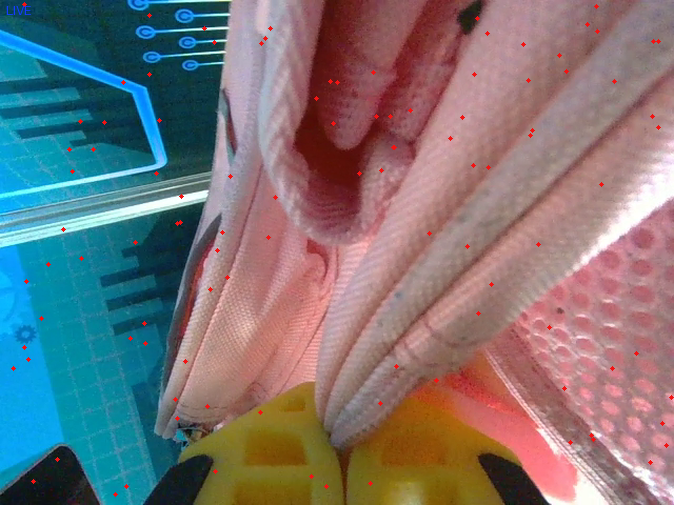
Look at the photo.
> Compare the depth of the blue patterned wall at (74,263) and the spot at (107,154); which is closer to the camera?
the spot at (107,154)
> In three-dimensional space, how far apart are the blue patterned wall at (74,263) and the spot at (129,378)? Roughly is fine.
22 cm
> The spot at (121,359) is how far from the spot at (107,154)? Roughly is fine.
34 cm
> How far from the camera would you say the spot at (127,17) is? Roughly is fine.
38 cm
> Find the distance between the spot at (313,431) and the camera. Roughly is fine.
7 cm
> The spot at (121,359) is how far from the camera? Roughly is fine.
69 cm
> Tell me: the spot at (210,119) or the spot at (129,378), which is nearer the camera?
the spot at (210,119)
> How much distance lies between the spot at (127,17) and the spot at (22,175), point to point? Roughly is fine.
33 cm
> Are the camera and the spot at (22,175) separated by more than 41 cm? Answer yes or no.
yes
